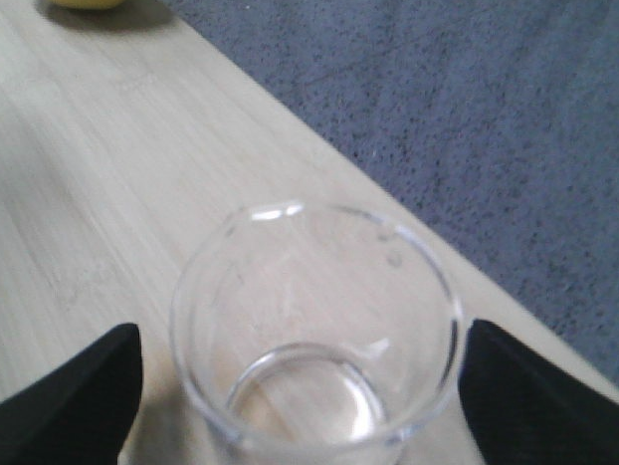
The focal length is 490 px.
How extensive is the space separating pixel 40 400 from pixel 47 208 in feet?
0.369

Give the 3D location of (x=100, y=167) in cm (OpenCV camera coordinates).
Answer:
(-8.1, -2.5, 18.9)

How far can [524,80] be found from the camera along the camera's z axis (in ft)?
0.919

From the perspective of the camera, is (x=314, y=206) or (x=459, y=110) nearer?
(x=314, y=206)

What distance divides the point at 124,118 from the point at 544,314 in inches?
7.24

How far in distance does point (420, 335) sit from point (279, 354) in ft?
0.140

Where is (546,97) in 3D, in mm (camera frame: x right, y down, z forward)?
(131, -75, 270)

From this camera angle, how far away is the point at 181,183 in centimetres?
18.6

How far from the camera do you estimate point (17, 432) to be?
0.071m

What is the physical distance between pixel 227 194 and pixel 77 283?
5.9 centimetres

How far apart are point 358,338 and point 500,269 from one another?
0.074 meters

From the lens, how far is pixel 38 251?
16.2 centimetres

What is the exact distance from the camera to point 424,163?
0.227m

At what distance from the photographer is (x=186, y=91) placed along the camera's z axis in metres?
0.225

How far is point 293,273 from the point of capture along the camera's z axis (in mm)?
160

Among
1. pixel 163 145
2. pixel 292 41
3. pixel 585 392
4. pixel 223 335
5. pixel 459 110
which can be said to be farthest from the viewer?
pixel 292 41

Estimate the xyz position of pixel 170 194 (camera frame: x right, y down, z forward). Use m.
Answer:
(-0.052, -0.014, 0.181)

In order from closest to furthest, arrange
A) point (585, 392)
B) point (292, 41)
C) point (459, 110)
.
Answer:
1. point (585, 392)
2. point (459, 110)
3. point (292, 41)

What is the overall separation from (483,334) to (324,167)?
0.344 feet

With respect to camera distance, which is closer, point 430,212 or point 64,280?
point 64,280

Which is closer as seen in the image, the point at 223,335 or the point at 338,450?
the point at 338,450

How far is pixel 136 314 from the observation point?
14.8 centimetres

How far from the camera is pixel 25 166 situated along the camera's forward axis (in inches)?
7.41
